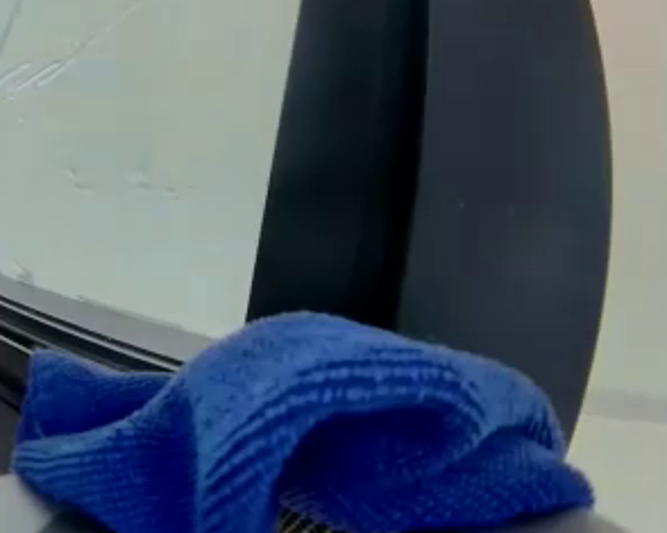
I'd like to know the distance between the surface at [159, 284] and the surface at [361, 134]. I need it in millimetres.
165 millimetres
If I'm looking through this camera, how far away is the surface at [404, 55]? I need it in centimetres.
11.3 centimetres
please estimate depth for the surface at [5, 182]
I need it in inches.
9.0 inches
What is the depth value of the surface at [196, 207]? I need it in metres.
0.208 metres
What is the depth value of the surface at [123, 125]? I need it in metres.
0.218 metres
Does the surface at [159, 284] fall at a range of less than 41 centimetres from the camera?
Yes
